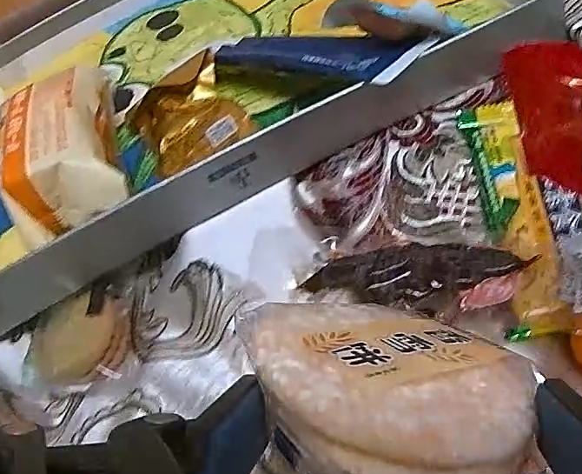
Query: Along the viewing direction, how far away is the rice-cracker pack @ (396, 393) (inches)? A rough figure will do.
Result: The estimated depth of the rice-cracker pack @ (396, 393) from the camera is 5 in.
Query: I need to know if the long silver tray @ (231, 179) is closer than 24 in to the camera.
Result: yes
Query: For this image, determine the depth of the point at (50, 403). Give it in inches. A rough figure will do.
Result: The camera sees the point at (50, 403) at a depth of 11 in.
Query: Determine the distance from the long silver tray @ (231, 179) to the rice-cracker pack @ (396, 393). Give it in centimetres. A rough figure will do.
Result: The real-world distance between the long silver tray @ (231, 179) and the rice-cracker pack @ (396, 393) is approximately 17 cm.
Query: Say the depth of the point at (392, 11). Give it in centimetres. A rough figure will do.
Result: The camera sees the point at (392, 11) at a depth of 27 cm.
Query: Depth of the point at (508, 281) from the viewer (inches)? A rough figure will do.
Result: The point at (508, 281) is at a depth of 9 in.
